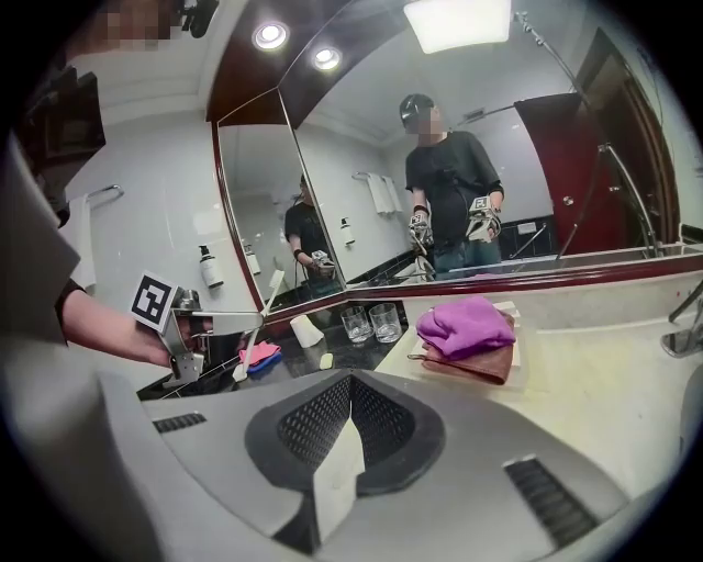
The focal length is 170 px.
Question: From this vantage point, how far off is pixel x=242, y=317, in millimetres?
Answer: about 213mm

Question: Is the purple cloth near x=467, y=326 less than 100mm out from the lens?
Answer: no

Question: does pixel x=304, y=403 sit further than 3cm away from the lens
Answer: yes

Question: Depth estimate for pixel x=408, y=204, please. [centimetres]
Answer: about 161.8cm

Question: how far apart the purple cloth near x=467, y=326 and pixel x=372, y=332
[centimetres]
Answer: about 33.2cm

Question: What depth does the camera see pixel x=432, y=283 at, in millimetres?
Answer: about 394mm

